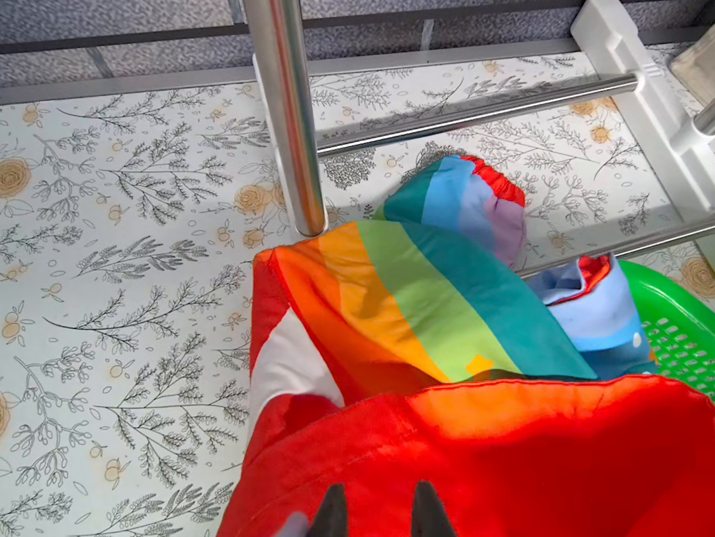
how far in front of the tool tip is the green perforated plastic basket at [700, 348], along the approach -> 17.1 cm
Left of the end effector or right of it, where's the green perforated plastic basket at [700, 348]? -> right
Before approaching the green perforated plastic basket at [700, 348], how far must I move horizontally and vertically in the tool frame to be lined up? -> right 22.1 cm, then down 9.5 cm
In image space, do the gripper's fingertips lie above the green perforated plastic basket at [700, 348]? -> no
